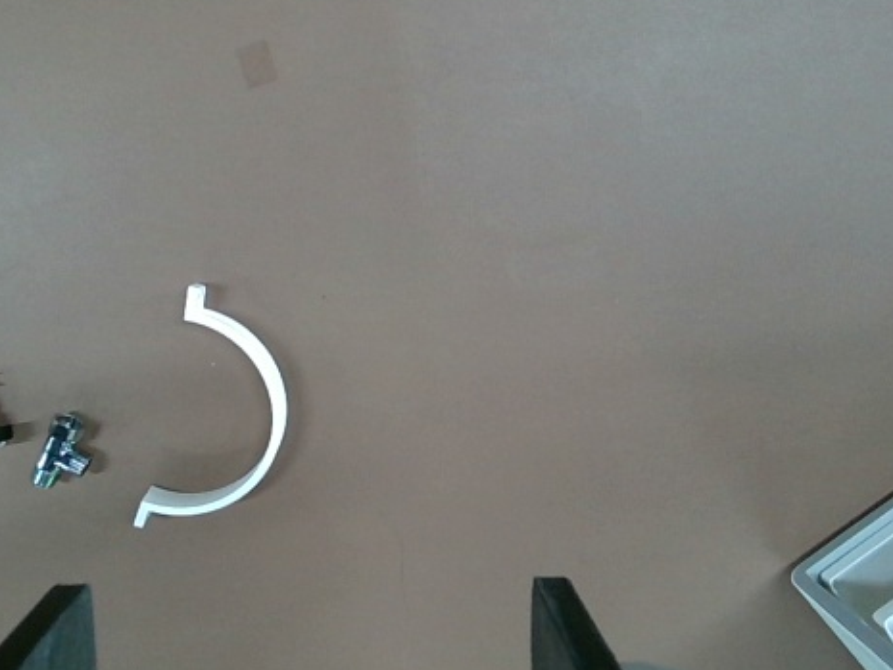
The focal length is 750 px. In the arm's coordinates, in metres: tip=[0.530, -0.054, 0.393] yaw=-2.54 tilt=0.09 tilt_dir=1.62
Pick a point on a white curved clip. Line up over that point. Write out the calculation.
White curved clip: at (162, 502)
Where the gripper would land: (375, 312)
Offset right in the picture: about -0.166 m
Offset up in the picture: about -0.143 m
Picture right, in the arm's axes = (cos(yaw), sin(yaw)) = (cos(-2.54), sin(-2.54)) = (-0.824, -0.566)
Picture up, in the arm's axes = (-sin(yaw), cos(yaw)) = (0.566, -0.824)
Move = offset right * picture right + offset up * picture up = -0.166 * (-0.824, -0.566) + (-0.143) * (0.566, -0.824) = (0.056, 0.212) m
Target = tip + move = (0.530, -0.054) + (0.056, 0.212) = (0.586, 0.158) m
Length of the move = sqrt(0.056^2 + 0.212^2) = 0.219 m
Lined up already (within 0.02 m)? 0.219 >= 0.02, so no
